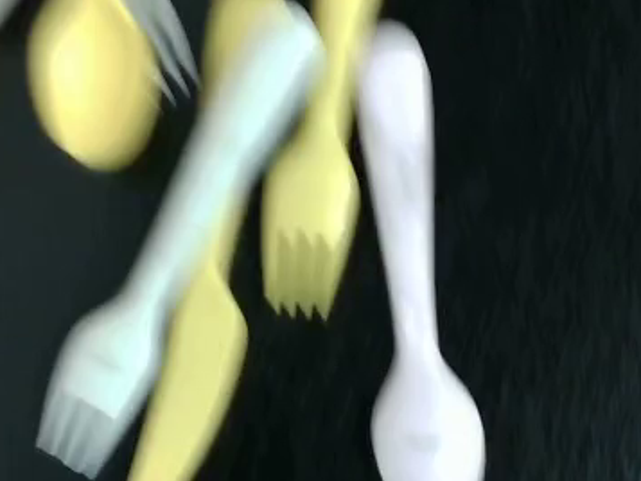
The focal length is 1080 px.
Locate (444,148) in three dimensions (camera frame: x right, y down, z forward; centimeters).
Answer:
(3.7, -2.8, 33.2)

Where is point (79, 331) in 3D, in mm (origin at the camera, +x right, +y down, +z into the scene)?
(-74, 28, 333)

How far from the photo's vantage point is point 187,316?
32.9cm

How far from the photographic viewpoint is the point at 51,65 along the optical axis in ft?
1.066

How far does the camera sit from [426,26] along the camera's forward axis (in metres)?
0.333

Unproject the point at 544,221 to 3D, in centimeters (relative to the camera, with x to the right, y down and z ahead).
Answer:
(6.8, -0.6, 33.1)

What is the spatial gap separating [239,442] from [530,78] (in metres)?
0.142

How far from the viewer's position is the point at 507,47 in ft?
1.089

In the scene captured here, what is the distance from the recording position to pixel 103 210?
336 millimetres

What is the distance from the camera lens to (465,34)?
333 mm

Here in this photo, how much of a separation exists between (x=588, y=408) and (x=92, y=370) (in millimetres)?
151

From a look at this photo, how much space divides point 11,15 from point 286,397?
0.145 metres

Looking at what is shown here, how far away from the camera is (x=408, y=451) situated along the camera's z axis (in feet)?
1.083

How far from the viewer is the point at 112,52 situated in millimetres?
324

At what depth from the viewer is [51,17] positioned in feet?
1.110

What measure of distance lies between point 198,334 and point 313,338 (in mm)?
35

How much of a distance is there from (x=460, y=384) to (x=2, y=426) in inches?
5.64

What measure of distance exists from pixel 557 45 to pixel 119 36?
0.130 meters
